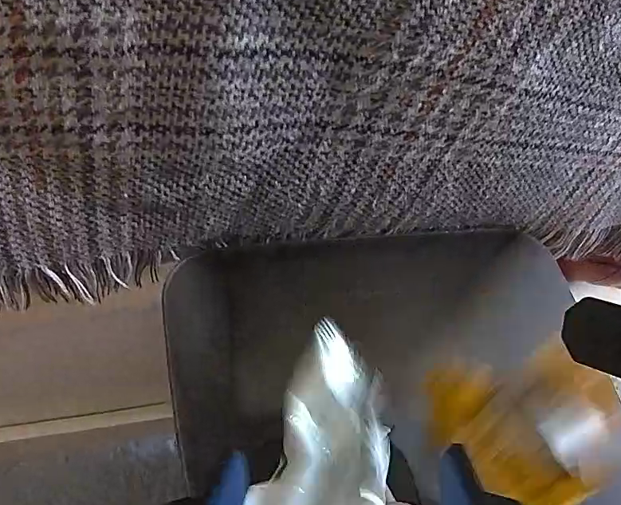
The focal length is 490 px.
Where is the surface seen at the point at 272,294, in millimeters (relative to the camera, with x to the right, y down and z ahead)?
(-15, 16, 192)

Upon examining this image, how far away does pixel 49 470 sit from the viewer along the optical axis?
0.313 meters

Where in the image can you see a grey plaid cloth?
(265, 61)

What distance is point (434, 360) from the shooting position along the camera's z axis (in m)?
0.185

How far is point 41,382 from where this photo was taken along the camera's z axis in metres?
0.263

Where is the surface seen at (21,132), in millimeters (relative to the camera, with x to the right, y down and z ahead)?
(-79, -36, 116)

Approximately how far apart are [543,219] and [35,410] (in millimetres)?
338

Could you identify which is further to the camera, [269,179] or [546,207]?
[546,207]

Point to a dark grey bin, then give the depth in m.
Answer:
(202,380), 0.165 m

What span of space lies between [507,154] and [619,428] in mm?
128

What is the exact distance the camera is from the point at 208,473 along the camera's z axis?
0.479 feet

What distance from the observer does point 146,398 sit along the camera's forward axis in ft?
1.044

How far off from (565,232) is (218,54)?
0.206m

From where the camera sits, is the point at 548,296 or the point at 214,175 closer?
the point at 214,175

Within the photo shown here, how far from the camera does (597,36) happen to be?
131mm

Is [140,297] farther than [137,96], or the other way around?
[140,297]

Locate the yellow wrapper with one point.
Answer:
[520, 435]

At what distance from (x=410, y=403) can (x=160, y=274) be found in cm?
11.0

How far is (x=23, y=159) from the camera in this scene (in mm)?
123

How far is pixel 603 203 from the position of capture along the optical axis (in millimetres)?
225
